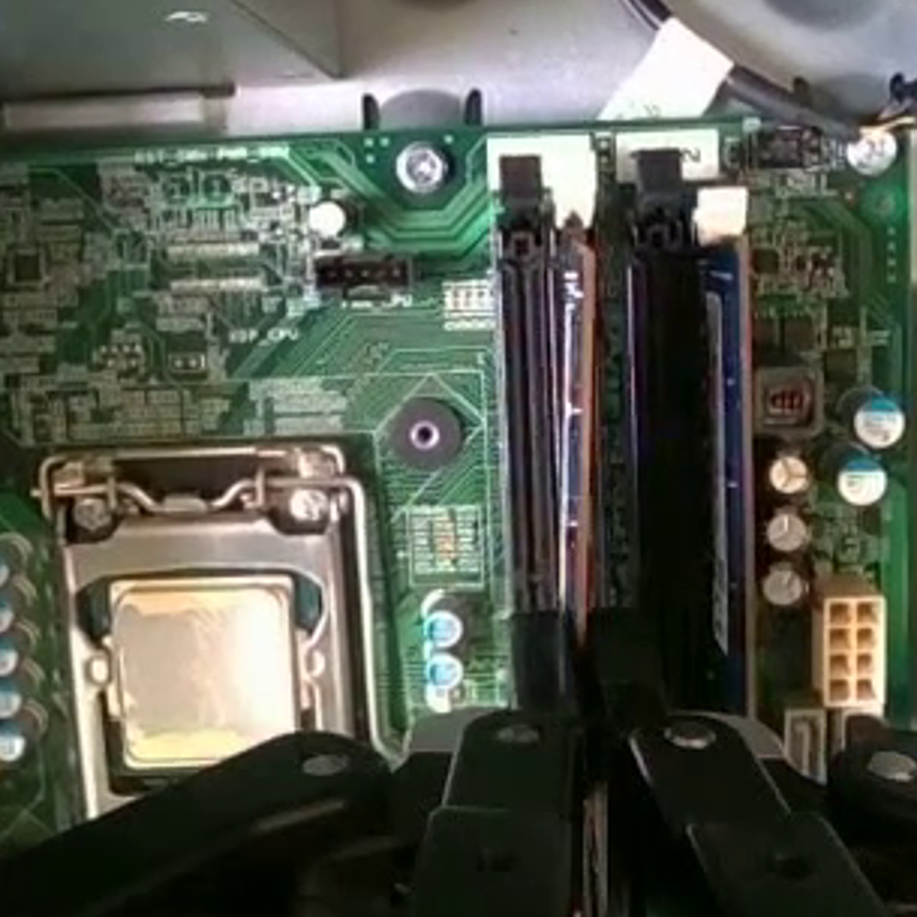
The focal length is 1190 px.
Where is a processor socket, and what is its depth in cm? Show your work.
Location: (217, 560)
Edges: (70, 637), (370, 592)
Span in pixels = sqrt((370 - 70)^2 + (637 - 592)^2) = 303 px
Real span: about 5.0 cm
Depth = focal length * real span / span in pixels = 1190 * 5.0 / 303 = 19.6 cm
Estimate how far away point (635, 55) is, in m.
0.20
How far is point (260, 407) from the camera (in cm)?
19.5
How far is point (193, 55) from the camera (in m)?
0.16
